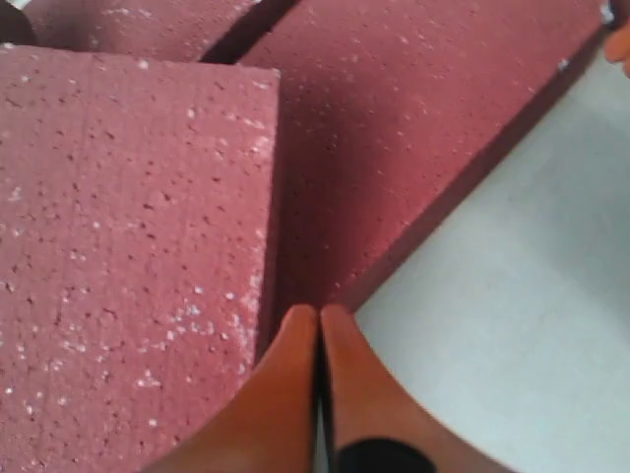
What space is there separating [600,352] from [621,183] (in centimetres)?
8.1

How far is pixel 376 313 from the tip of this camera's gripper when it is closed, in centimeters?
12.0

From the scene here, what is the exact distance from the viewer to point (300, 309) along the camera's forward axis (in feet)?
0.368

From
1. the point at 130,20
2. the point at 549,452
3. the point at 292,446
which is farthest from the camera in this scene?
the point at 130,20

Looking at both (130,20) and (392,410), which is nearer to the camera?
(392,410)

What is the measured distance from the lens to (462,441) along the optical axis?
65mm

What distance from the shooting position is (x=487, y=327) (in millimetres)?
224

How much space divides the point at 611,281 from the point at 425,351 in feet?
0.294

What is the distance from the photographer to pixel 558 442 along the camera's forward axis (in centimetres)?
20.5

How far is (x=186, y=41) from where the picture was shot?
0.813 feet

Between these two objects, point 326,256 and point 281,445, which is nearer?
point 281,445

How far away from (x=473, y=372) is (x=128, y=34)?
238 mm

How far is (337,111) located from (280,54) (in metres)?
0.045

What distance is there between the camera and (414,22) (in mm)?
244

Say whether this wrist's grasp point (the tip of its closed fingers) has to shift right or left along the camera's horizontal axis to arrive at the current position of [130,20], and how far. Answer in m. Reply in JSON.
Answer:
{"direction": "left", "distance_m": 0.098}

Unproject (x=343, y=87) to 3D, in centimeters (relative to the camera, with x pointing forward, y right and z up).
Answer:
(23.7, 1.5, 6.2)

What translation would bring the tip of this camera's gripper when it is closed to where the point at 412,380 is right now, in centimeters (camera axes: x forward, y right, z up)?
(10.3, 4.4, -4.4)

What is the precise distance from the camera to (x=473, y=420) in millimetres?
213

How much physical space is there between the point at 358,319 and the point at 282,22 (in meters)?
0.157

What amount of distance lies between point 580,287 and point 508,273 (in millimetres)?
31

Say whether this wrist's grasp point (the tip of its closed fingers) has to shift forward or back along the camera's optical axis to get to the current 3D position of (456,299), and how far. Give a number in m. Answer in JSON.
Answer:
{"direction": "forward", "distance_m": 0.111}

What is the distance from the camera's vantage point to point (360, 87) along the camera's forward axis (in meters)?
0.236

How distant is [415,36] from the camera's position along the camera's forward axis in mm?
241

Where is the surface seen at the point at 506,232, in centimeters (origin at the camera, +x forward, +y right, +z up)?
(23.7, 9.4, -0.8)

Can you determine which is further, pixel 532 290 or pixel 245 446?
pixel 532 290

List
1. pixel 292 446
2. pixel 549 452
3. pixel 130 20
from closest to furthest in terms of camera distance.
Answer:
pixel 292 446
pixel 549 452
pixel 130 20

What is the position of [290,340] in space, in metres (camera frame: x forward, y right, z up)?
(0.096, -0.004, -0.025)
